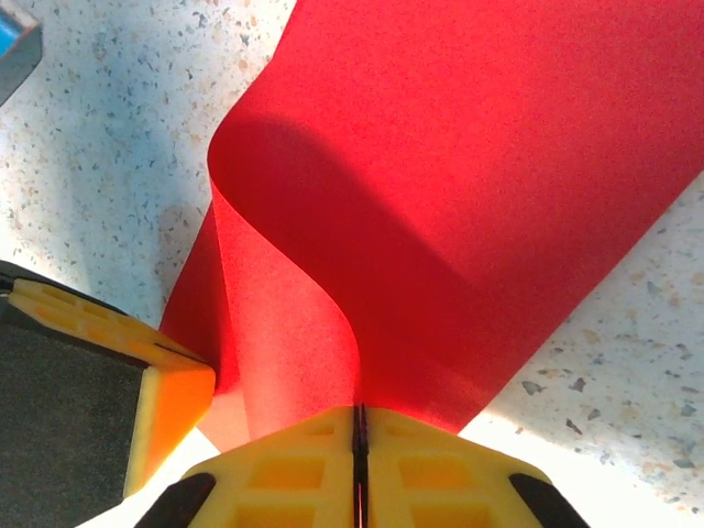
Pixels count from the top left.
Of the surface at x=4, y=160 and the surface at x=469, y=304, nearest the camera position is the surface at x=469, y=304.
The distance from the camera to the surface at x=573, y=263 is 9.0 centimetres.
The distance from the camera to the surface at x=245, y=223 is 12.5 centimetres.
